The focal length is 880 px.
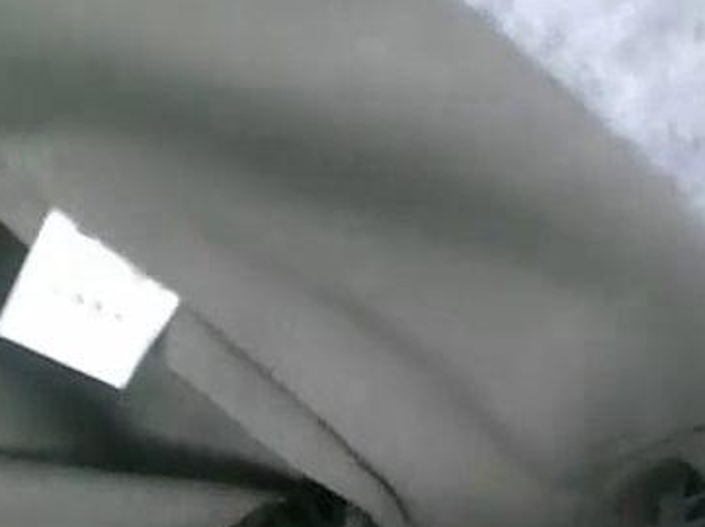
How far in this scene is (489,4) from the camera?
10.8 centimetres

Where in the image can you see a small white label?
[86, 301]

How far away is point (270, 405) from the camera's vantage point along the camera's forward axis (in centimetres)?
11.5

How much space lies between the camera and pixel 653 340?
11.4 centimetres

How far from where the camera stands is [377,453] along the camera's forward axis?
0.12 meters

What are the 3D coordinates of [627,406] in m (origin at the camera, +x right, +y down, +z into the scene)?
(0.038, 0.020, 0.117)

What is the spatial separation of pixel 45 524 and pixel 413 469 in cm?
4.8

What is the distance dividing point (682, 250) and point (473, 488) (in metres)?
0.04

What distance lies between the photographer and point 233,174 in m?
0.11

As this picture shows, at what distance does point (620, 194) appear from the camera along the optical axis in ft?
0.36

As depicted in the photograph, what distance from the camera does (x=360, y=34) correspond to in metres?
0.10

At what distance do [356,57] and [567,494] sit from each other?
66mm

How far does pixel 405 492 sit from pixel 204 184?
0.05 m

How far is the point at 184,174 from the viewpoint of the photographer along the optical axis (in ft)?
0.35

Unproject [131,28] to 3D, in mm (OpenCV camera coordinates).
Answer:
(-24, -25, 102)
